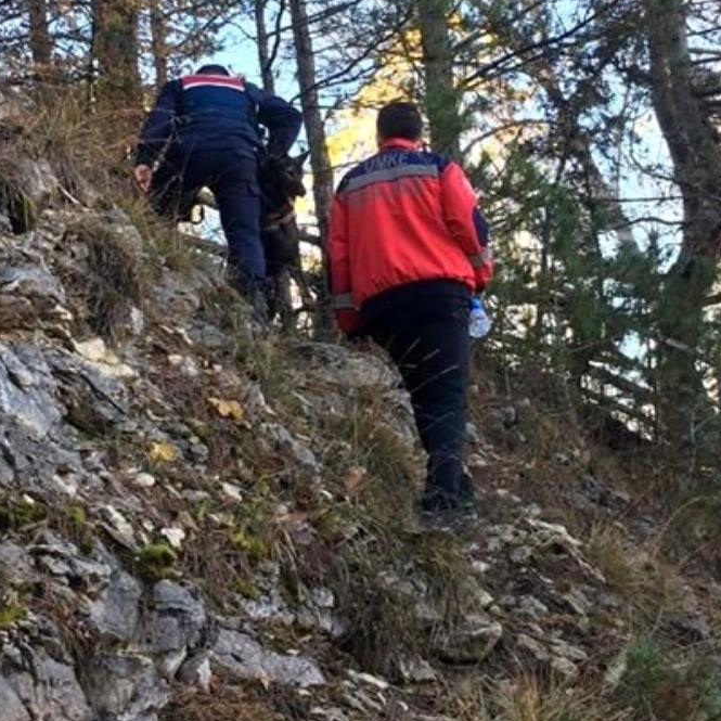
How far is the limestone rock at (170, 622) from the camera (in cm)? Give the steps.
Edge pixels: (170, 580), (170, 676)
Actual size ~ 27.8 cm
Size in pixels = 676 - 580 = 96 px
Focal length ~ 1350 px
Distance = focal length * actual size / size in pixels = 1350 * 27.8 / 96 = 390.9 cm
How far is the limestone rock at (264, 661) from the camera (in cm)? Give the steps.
Edge pixels: (210, 642), (323, 685)
Actual size ~ 36.3 cm
Size in pixels = sqrt((323 - 210)**2 + (685 - 642)**2) = 121 px
Distance = focal length * actual size / size in pixels = 1350 * 36.3 / 121 = 405.0 cm
